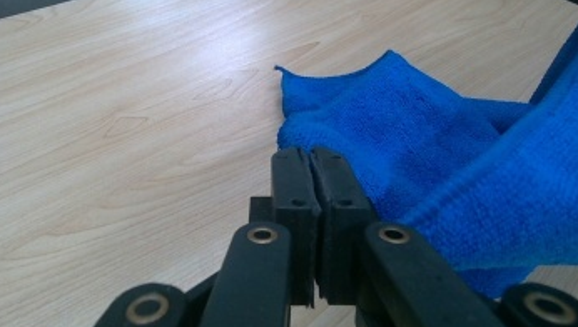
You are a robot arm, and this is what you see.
Could you figure out which of the spot at pixel (15, 172) and the spot at pixel (261, 49) is farther away?
I think the spot at pixel (261, 49).

How long would a straight line from the spot at pixel (284, 246) to the spot at pixel (101, 92) be? Answer in m.
The distance is about 0.250 m.

Who's farther from the camera here, the spot at pixel (191, 57) or the spot at pixel (284, 246)?
The spot at pixel (191, 57), it's more distant.

Which is farther away in this picture, the spot at pixel (54, 224) or the spot at pixel (234, 25)?
Looks like the spot at pixel (234, 25).

Looking at this photo, what's the depth of the spot at pixel (101, 92)? Answer in m.
0.262 m.

Not the pixel distance, the real one: how far is the spot at pixel (261, 49) from the spot at pixel (191, 57)? Answer in m.
About 0.061 m, straight-line.

How much distance lies between the spot at pixel (234, 25) and the spot at pixel (15, 172), point to point? Answer in m.
Roughly 0.217 m.

